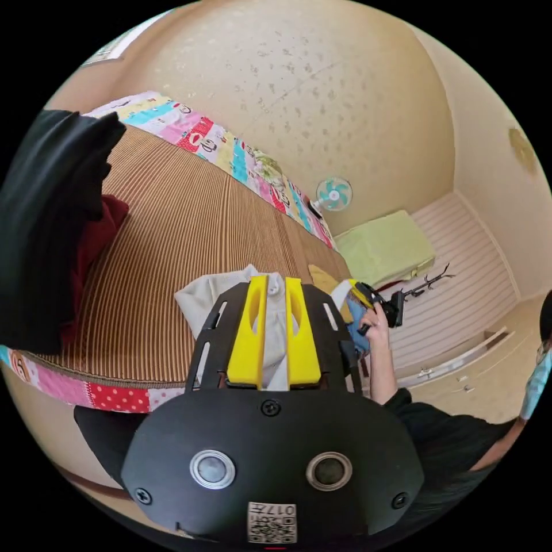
Question: If I'm looking through this camera, how far away is the spot at 289,215? Use inches. A rough figure will do.
Answer: Around 49 inches

Question: Work out how far the spot at 289,215 is from the spot at 187,349. Use inches. A rough figure will do.
Answer: Around 46 inches

Question: Has the spot at 302,246 got more than 20 inches of space between it and the camera?
Answer: Yes

Question: camera to the spot at 348,148 distance pls
Use inches. A rough figure will do.
Answer: Around 58 inches

Question: Which is the more faraway one, the spot at 160,228 or the spot at 253,235?
Answer: The spot at 253,235

Question: At what distance from the camera does the spot at 196,240 appear? Use inches. A rough figure will do.
Answer: Around 19 inches

Question: What is the depth value of the spot at 187,349? Use inches. A rough figure will do.
Answer: Around 13 inches

